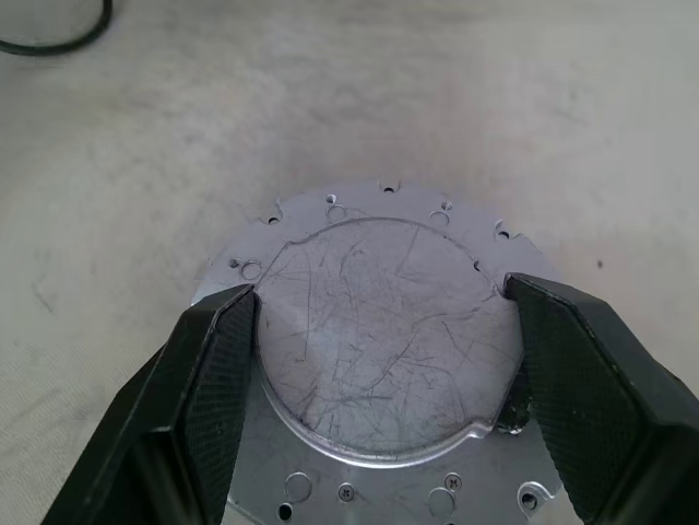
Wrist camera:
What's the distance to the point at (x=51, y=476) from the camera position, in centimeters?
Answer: 10.8 cm
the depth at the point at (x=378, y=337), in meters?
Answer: 0.095 m
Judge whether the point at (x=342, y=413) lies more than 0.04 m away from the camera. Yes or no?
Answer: Yes
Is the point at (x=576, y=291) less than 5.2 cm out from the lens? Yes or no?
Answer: No
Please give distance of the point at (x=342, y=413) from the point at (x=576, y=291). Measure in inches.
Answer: 2.1 in
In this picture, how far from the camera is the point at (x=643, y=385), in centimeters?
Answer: 6.0 cm
